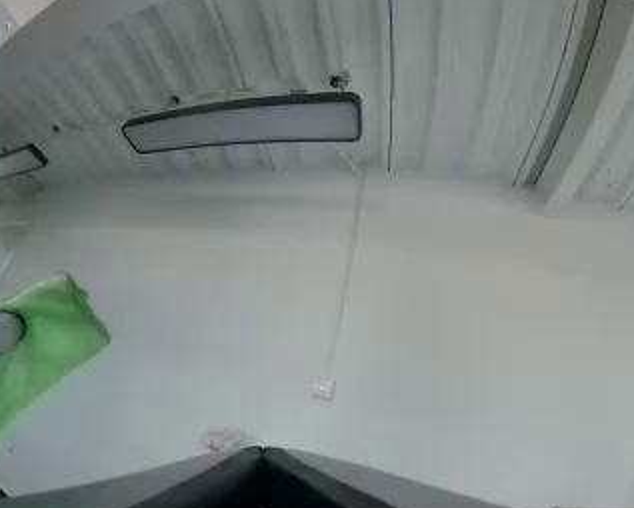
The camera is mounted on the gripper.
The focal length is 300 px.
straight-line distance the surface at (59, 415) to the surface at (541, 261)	9 ft.
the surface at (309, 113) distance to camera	4 ft.
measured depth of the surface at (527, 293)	4 ft.
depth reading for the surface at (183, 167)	7 ft.
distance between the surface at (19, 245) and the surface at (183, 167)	6 ft.
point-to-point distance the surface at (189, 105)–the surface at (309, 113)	3 ft.
